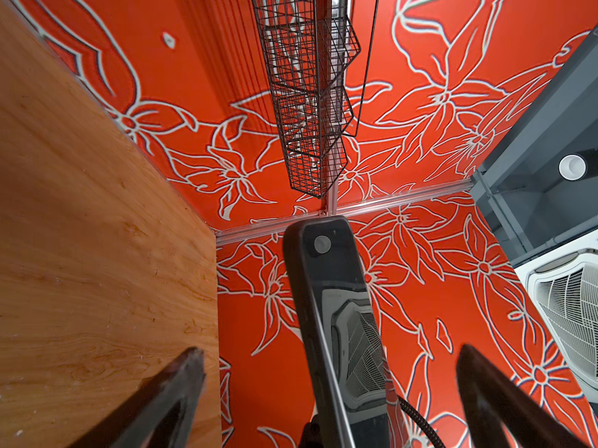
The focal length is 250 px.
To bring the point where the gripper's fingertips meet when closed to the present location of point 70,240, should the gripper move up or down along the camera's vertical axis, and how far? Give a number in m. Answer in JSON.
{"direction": "up", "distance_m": 0.030}

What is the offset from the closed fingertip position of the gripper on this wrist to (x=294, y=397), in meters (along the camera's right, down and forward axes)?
(-0.016, 0.389, 0.605)

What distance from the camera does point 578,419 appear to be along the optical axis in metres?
0.59

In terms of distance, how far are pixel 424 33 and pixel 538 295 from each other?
7.671 feet

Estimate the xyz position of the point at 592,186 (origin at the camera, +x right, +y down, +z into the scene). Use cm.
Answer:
(254.4, -30.0, 189.3)

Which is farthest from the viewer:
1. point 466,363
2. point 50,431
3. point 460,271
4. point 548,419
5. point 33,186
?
point 460,271

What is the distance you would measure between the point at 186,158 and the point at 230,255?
38.0 cm

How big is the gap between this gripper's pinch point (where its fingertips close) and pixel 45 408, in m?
0.33

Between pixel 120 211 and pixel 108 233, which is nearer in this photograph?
pixel 108 233

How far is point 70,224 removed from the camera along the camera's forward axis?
33.6cm

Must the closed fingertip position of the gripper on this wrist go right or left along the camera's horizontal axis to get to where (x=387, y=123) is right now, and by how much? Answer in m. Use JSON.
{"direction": "right", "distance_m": 0.207}

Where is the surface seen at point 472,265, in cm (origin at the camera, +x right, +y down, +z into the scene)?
(57.5, 12.7, 77.7)

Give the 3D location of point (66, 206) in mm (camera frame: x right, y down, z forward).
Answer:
(-276, -20, 335)

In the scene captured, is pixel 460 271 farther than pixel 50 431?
Yes

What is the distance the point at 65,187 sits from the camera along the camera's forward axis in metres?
0.34

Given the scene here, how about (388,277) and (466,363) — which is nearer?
(466,363)

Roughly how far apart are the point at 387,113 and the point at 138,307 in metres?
0.59

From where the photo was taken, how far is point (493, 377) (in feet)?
0.24

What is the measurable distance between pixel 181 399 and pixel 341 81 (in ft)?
1.55

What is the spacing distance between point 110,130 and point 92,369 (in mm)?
323

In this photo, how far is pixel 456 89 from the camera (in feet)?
1.72

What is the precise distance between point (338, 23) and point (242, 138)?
0.962 ft

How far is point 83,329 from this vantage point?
32.6 centimetres

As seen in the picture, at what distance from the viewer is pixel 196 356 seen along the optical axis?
0.10 meters

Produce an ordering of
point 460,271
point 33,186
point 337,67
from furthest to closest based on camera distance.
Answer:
point 460,271
point 337,67
point 33,186

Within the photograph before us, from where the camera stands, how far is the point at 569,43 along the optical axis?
1.512 feet

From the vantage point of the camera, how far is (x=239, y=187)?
70.8 cm
